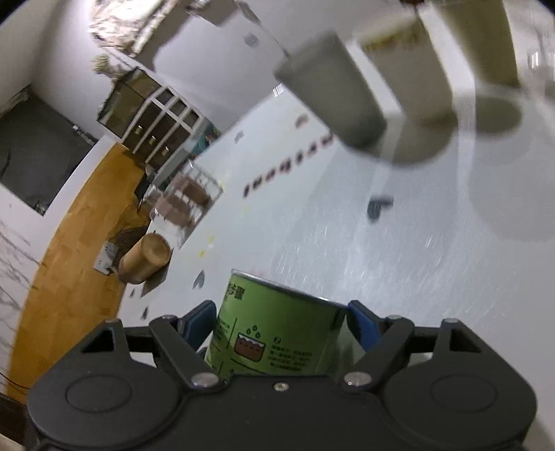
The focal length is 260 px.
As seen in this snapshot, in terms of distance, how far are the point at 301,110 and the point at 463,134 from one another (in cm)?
29.8

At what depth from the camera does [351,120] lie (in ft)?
0.777

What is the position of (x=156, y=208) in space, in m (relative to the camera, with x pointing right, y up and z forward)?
(-0.228, 0.034, 0.455)

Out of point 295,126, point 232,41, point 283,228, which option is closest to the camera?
point 283,228

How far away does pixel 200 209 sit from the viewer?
489 millimetres

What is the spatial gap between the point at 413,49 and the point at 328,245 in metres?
0.182

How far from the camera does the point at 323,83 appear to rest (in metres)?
0.207

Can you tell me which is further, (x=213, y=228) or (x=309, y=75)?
(x=213, y=228)

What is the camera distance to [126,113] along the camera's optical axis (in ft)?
3.516

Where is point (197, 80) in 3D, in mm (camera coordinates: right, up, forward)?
(-402, 730, 1124)

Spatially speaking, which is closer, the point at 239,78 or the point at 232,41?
the point at 232,41

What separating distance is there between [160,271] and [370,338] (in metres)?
0.477

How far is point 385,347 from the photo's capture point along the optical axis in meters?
0.068

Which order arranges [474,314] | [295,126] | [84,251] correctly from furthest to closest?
[84,251]
[295,126]
[474,314]

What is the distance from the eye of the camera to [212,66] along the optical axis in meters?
1.067

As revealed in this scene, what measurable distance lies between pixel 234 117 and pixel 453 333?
1.385 metres

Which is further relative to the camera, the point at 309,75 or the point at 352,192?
the point at 352,192

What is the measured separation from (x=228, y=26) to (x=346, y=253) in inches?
46.62

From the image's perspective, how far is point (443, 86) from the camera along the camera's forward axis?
6.78 inches

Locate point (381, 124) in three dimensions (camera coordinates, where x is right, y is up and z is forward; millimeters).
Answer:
(106, 106, 241)

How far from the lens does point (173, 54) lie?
995mm

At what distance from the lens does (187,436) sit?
35 mm

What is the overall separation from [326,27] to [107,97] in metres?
1.082
